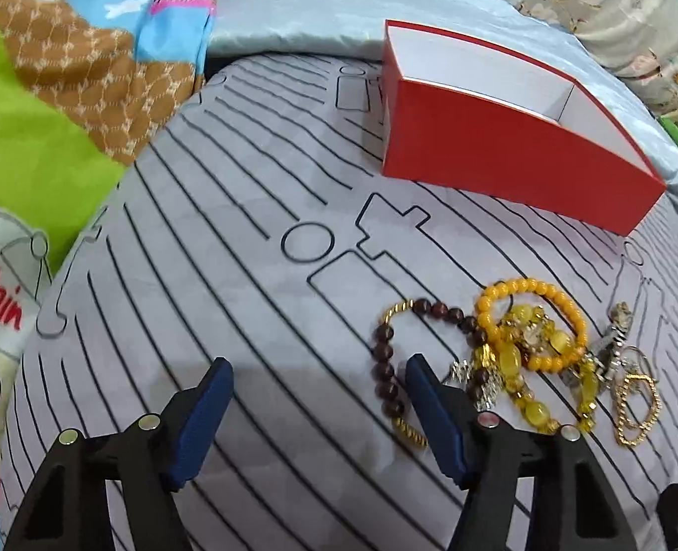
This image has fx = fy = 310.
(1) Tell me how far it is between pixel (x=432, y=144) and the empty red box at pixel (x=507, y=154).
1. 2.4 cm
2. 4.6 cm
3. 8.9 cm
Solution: 2.
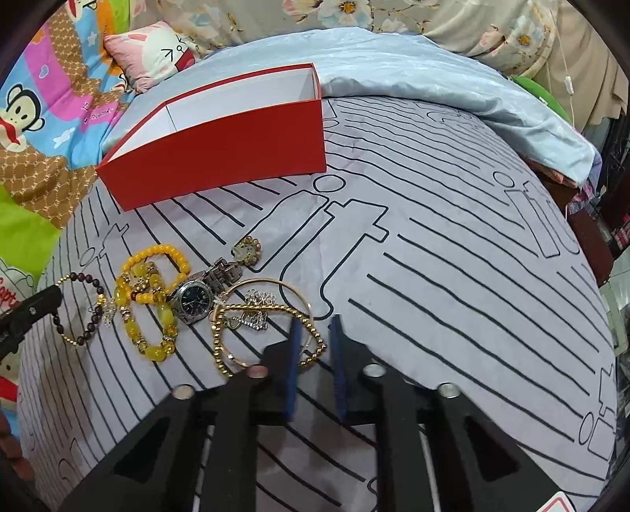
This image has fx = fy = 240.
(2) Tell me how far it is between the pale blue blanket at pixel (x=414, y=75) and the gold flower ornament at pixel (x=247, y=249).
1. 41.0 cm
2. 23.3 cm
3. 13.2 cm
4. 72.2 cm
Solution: 1.
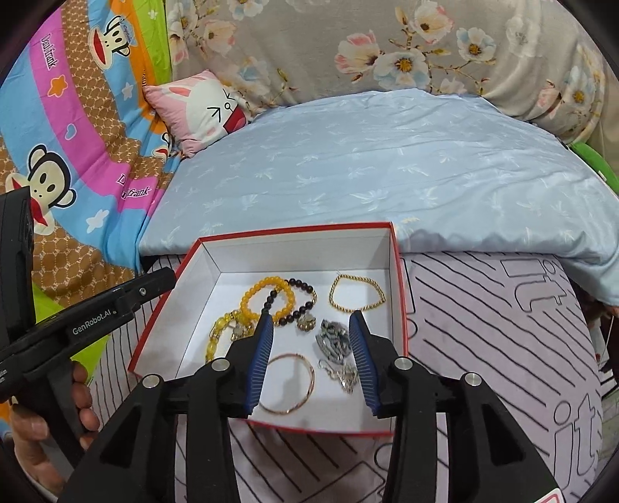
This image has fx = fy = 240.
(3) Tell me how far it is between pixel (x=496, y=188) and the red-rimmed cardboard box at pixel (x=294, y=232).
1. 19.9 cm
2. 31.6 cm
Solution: 2.
